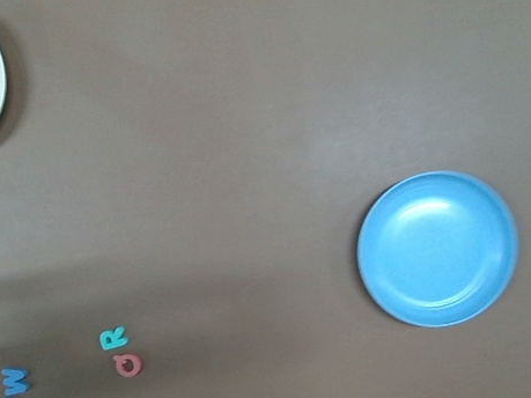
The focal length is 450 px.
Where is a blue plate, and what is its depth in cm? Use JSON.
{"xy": [439, 234], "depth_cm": 57.3}
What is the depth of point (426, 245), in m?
0.576
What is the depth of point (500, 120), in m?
0.553
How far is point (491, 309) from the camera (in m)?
0.586
